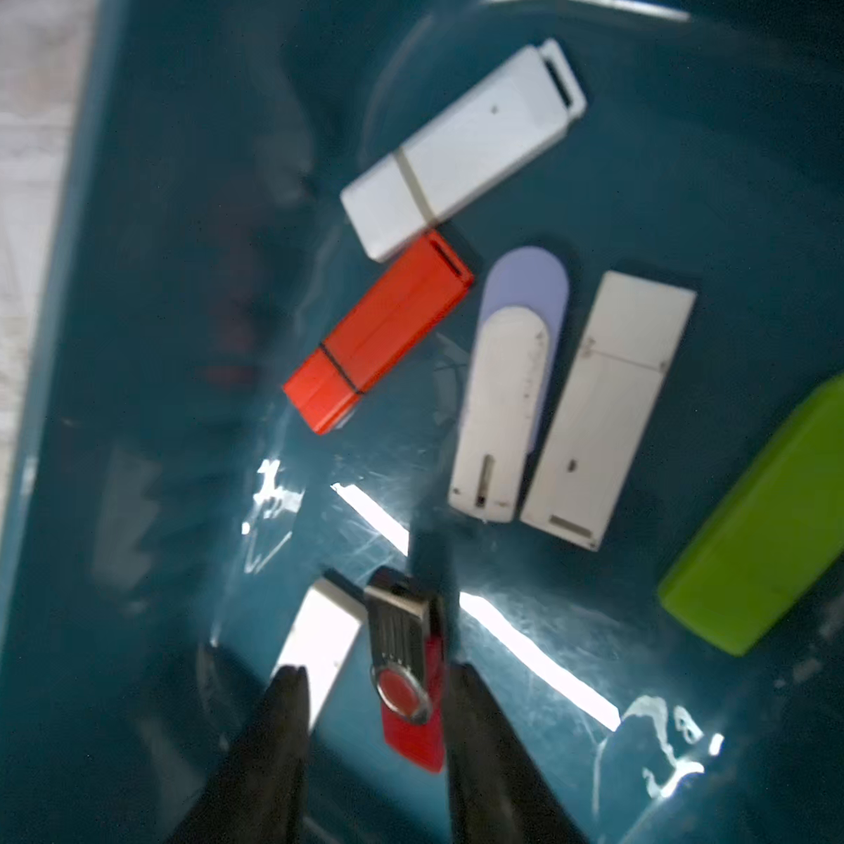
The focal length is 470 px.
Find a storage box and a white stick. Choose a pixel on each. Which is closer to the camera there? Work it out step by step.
Storage box: at (150, 366), depth ≈ 10.1 cm
White stick: at (323, 642), depth ≈ 13.9 cm
Depths: 10.1 < 13.9
Closer: storage box
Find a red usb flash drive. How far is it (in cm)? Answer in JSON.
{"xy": [402, 658], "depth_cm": 12.0}
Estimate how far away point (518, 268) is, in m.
0.11
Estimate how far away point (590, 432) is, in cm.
10.5
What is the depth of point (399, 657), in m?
0.12
